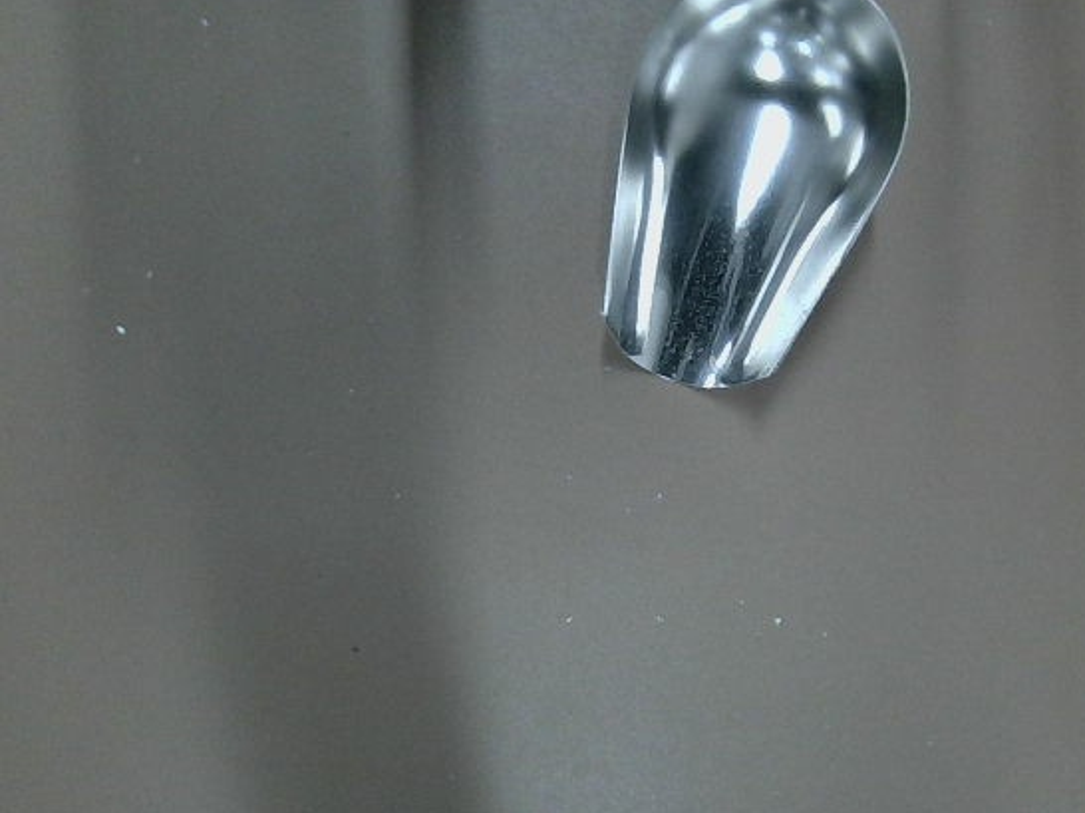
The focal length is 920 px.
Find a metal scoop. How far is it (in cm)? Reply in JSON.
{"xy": [756, 193], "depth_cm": 33.4}
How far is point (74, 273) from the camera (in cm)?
34.2
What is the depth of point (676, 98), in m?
0.328
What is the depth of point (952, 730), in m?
0.375
